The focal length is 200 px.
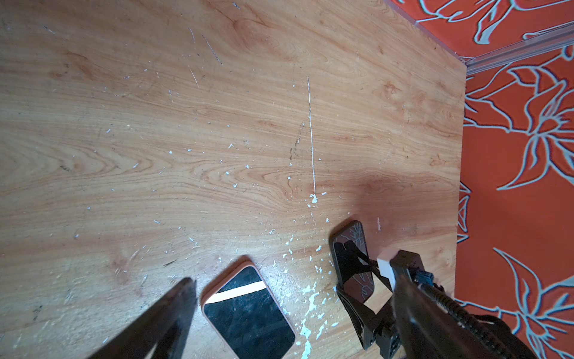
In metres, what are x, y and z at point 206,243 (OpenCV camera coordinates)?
(-0.100, 0.078, 0.241)

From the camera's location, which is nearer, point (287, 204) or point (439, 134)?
point (287, 204)

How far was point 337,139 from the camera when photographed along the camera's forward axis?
34.4 centimetres

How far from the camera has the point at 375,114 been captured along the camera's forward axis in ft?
1.283

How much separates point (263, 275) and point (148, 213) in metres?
0.163

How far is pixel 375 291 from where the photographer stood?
1.350 ft

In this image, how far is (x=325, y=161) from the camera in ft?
1.084

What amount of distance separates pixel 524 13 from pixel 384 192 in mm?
497

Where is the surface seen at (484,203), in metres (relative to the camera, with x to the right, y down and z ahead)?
(0.590, 0.087, 0.612)

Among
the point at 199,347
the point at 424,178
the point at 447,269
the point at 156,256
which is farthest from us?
the point at 447,269

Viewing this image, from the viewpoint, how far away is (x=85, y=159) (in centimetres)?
18.4

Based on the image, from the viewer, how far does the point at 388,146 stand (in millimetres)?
417

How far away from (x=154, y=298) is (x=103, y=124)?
17.3 cm

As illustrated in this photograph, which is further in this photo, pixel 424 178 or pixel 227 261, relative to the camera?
pixel 424 178

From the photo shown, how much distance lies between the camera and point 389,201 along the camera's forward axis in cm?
42.4

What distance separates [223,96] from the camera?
24.4 cm

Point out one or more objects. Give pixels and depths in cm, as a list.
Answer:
- salmon-cased phone (248, 310): 26.2 cm

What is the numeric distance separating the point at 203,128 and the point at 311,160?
0.160 metres
